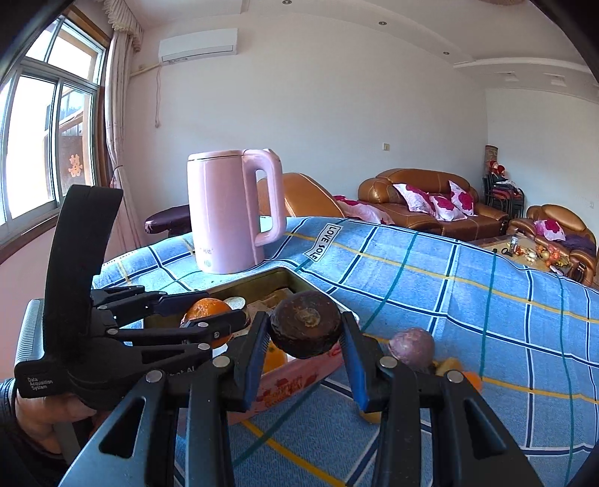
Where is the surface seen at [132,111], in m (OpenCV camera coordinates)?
(-1.703, -1.462, 1.464)

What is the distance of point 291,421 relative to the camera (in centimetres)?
15.6

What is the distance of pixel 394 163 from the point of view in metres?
2.503

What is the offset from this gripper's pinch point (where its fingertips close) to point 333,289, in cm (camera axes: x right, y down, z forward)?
(4.5, 1.1, 21.2)

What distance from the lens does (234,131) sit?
1.913 m

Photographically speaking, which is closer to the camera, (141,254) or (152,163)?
(141,254)

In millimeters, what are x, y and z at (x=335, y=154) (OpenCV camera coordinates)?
(357, -1117, 2283)

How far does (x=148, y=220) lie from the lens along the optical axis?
1536 millimetres

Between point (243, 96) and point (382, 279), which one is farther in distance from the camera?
point (243, 96)

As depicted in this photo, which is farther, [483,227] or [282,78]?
[483,227]

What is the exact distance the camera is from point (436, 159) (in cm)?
262.7

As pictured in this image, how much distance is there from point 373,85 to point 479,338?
113.21 inches

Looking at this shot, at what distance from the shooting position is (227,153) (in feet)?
1.068

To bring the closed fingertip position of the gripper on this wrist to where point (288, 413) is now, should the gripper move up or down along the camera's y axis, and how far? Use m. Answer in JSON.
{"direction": "down", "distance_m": 0.096}

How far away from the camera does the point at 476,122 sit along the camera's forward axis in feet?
8.451

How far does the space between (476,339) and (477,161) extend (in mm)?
4223

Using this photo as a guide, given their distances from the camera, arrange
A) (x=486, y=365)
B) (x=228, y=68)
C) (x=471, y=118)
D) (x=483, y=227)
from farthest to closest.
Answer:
(x=471, y=118), (x=483, y=227), (x=228, y=68), (x=486, y=365)

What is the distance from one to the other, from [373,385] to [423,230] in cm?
204.2

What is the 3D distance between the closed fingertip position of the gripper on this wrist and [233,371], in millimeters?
63

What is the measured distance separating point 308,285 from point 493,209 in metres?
3.552

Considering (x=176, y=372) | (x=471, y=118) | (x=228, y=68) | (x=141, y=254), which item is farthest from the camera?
(x=471, y=118)

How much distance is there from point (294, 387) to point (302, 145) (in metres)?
2.344

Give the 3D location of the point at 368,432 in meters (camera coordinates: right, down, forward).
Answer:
(0.054, 0.142, 0.141)

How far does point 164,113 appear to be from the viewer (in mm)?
1611

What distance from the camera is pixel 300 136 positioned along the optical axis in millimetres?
2115

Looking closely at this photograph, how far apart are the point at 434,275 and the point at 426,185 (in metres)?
2.601

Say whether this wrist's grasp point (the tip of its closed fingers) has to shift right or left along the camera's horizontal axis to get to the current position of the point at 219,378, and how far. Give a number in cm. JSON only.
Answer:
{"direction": "left", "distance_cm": 2.9}
